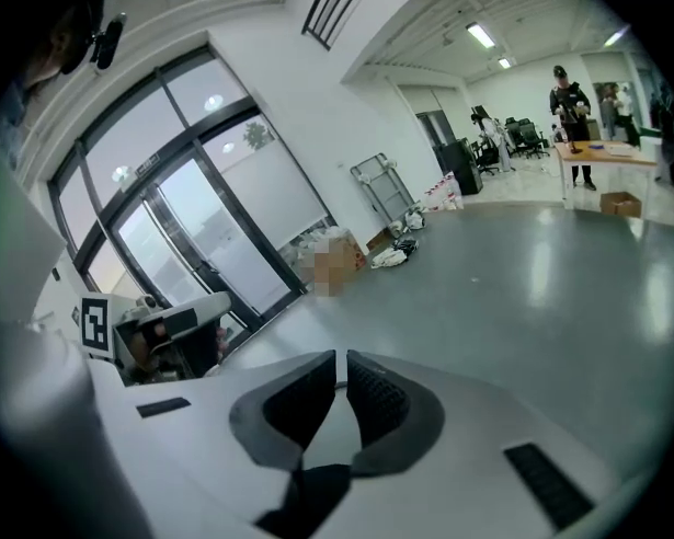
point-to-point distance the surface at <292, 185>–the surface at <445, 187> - 2.60 meters
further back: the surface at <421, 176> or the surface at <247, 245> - the surface at <421, 176>
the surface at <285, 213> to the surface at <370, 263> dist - 1.27 meters
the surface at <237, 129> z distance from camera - 1.55 meters
